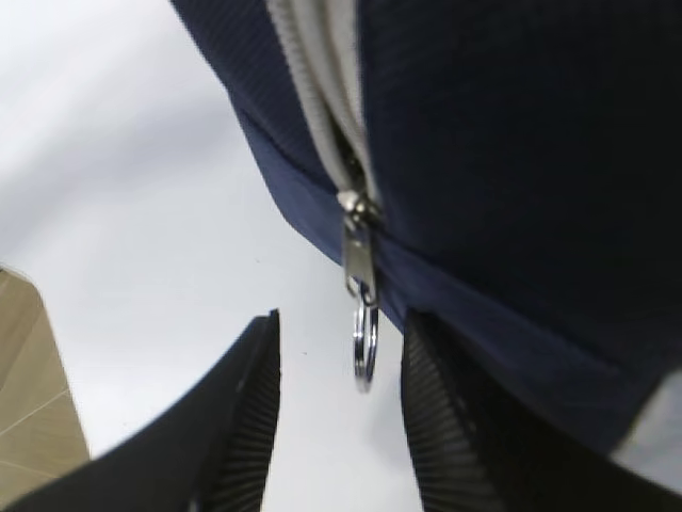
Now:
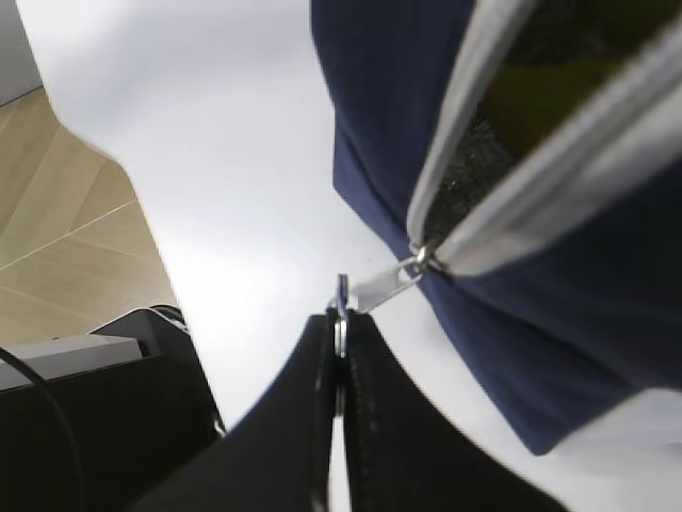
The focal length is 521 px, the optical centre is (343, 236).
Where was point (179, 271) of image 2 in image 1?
[84, 393]
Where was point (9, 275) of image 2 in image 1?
out of view
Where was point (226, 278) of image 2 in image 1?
[137, 395]
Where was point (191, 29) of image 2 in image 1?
[114, 142]
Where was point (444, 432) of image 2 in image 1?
on the gripper
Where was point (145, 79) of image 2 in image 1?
[66, 195]
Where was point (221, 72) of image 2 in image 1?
[142, 176]
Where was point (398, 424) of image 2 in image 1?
on the gripper
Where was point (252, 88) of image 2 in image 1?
[172, 187]
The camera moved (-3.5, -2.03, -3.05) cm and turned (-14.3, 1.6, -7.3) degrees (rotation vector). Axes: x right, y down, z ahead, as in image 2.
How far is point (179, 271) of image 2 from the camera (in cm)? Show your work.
In image 1: (84, 393)
Lens distortion: small
Without the rotation = (84, 393) rotated by (14.3, -1.6, 7.3) degrees = (66, 226)
Disparity in x = 66 - 179 = -113 px
Pixels from centre = 66 - 343 = -277 px
Depth = (focal length × move right - pixels from centre × move ahead) / disparity = (521 × (-3.5) - (-277) × (-3.05)) / (-113) = (-1823.5 - 844.85) / (-113) = -2668.35 / (-113) = 23.6 cm
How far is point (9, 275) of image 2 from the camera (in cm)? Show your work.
In image 1: out of view, so can't triangulate
Depth by eye ≈ 106.8 cm
